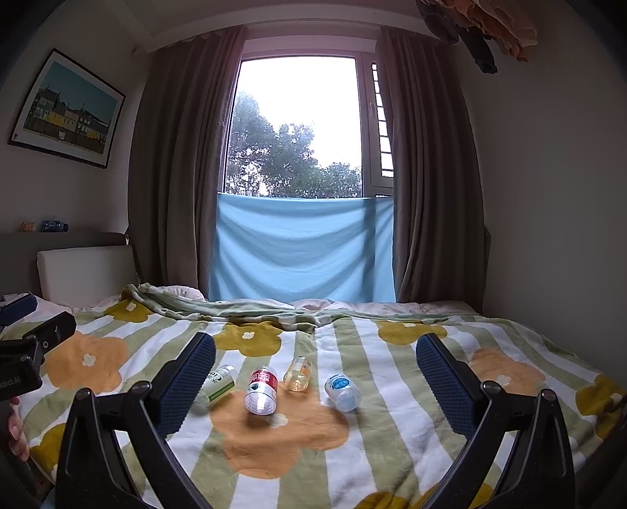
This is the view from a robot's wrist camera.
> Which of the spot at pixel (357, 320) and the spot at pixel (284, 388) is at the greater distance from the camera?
The spot at pixel (357, 320)
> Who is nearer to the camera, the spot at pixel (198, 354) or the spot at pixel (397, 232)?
The spot at pixel (198, 354)
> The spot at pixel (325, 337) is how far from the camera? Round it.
78 centimetres
